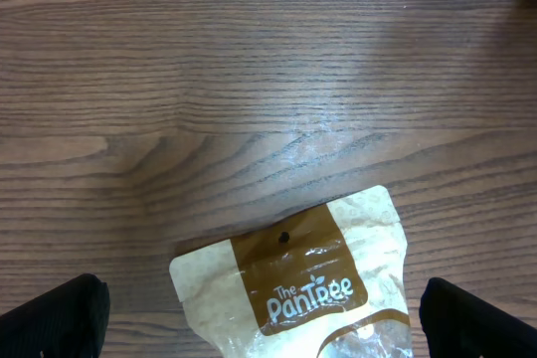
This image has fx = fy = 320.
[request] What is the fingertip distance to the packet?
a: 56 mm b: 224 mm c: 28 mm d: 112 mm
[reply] d
